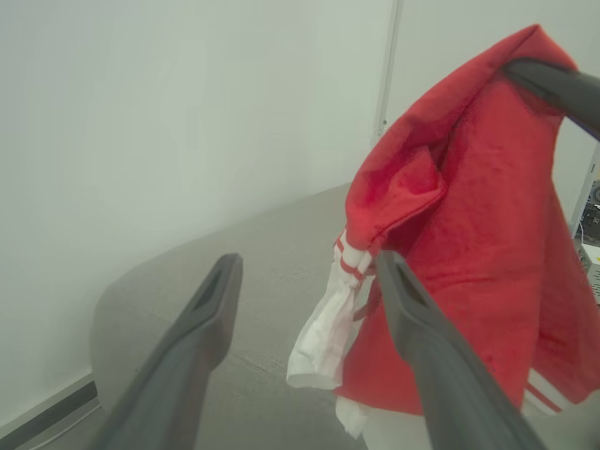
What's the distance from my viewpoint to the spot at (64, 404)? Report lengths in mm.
~668 millimetres
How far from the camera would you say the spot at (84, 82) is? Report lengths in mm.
~561 millimetres
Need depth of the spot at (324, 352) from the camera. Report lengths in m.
~0.179 metres
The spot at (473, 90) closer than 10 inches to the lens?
Yes
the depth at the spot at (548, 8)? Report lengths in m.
~1.088 metres
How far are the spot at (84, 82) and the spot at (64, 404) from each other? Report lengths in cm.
~61.9 centimetres
